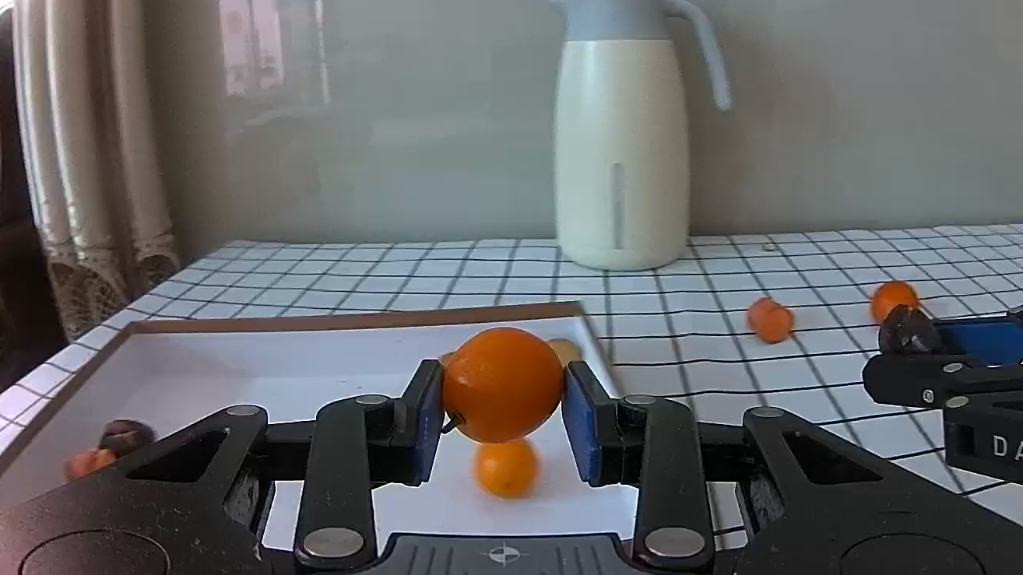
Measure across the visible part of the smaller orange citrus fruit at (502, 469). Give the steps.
Physical size ≈ 3.3 cm
Edges: (472, 469), (539, 469)
Size in pixels = 539 - 472 = 67 px
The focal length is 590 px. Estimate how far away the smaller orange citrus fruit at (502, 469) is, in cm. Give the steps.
Depth = focal length × physical size / size in pixels = 590 × 3.3 / 67 = 29.1 cm
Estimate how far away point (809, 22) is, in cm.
57.5
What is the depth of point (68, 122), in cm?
57.1
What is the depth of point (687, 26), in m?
0.59
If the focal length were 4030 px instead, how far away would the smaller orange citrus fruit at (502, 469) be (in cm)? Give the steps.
Depth = focal length × physical size / size in pixels = 4030 × 3.3 / 67 = 198.5 cm
